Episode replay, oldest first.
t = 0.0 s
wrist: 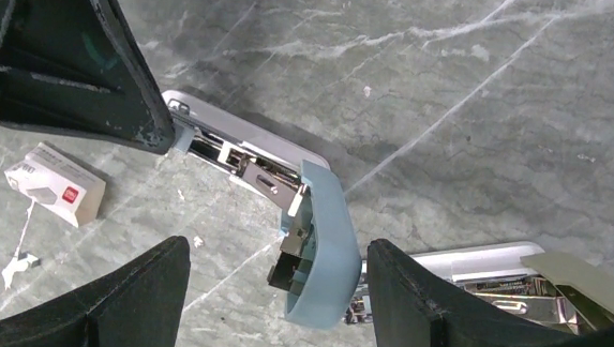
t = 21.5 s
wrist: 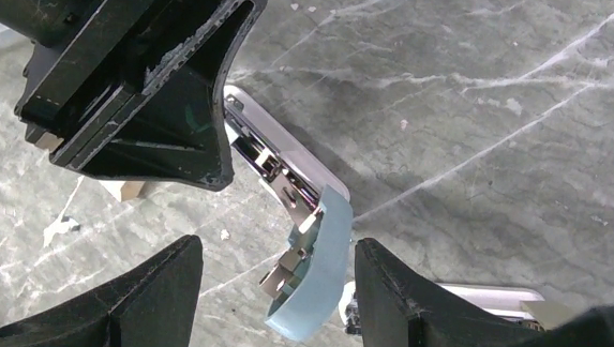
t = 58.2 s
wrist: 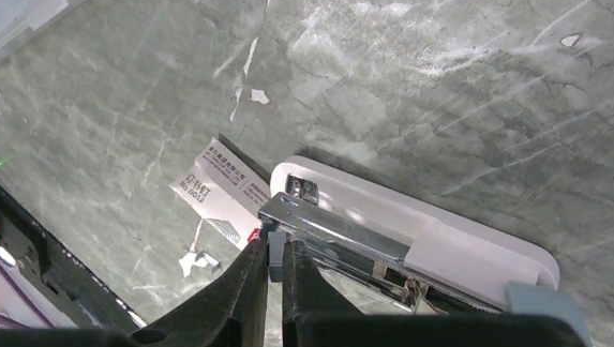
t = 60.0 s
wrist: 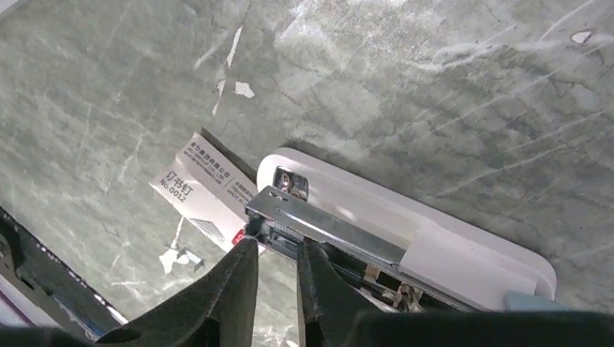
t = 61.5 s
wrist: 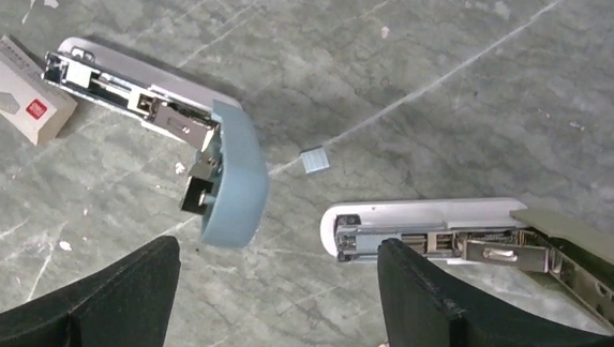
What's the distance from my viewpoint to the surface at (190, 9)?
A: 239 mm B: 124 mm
A
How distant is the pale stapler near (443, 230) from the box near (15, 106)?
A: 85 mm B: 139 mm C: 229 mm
C
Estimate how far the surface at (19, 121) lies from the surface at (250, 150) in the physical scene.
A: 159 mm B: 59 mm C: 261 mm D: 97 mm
A
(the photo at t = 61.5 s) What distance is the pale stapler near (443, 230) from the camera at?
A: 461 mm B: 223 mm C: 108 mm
B
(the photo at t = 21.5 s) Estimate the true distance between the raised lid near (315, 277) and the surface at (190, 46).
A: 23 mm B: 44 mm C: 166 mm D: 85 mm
D
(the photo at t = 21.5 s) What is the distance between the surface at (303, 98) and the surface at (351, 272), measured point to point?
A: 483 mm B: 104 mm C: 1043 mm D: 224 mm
B
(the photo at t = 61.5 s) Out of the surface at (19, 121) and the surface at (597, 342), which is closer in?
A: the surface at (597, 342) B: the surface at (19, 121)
A
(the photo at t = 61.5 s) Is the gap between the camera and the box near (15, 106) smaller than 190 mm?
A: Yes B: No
B
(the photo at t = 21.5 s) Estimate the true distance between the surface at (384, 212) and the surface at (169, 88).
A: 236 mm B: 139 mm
B
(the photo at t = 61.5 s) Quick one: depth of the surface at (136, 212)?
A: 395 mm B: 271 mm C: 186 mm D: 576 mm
B
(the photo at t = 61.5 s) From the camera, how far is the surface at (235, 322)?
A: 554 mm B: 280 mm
B
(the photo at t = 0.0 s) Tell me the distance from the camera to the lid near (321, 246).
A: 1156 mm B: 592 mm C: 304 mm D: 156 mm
D
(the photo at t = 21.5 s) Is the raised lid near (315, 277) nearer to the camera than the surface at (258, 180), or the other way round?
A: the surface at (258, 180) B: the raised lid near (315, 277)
B
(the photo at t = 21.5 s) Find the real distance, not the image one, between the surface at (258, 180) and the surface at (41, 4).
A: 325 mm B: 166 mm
B
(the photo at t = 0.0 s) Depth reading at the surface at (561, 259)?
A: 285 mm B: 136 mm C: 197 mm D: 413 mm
C
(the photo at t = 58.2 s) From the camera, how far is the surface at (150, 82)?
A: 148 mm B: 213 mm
B
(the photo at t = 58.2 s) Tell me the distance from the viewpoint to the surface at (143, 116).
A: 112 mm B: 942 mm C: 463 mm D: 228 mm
D
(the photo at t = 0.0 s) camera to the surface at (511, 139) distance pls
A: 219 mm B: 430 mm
A
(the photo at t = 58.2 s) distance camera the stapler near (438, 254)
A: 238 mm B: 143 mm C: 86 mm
B
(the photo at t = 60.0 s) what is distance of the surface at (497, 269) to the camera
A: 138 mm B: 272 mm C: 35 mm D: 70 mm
A
